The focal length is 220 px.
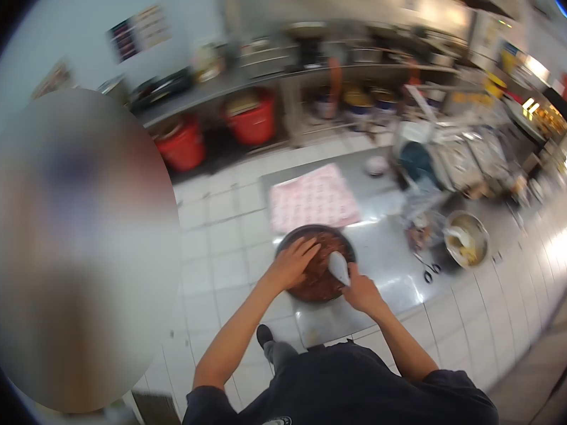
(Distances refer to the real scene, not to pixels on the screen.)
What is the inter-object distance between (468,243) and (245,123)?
6.414 ft

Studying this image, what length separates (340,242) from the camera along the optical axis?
633 mm

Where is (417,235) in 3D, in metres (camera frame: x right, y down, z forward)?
(0.475, 0.084, 0.669)

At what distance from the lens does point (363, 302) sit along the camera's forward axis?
1.367ft

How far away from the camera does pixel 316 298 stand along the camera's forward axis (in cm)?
57.5

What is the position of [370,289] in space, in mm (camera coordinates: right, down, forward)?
(193, 175, 441)

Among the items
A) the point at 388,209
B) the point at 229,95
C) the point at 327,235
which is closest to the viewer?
the point at 327,235

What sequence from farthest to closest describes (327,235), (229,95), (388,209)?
(229,95)
(388,209)
(327,235)

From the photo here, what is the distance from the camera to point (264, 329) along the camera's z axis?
134.7 centimetres

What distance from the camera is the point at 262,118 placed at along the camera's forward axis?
73.83 inches

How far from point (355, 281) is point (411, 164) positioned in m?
0.56

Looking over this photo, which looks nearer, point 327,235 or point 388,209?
point 327,235

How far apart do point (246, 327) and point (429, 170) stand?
0.78 m

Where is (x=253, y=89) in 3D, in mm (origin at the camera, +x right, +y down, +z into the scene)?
(-273, -1071, 1665)

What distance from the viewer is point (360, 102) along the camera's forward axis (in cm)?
203.1

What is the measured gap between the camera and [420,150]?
702 millimetres

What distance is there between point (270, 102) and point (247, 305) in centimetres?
174.4

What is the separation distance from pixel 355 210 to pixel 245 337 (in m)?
0.61

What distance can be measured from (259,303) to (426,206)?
63.1 centimetres

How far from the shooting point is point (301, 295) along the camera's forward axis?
22.48 inches

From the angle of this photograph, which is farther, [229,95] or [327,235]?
[229,95]

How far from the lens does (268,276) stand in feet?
1.52
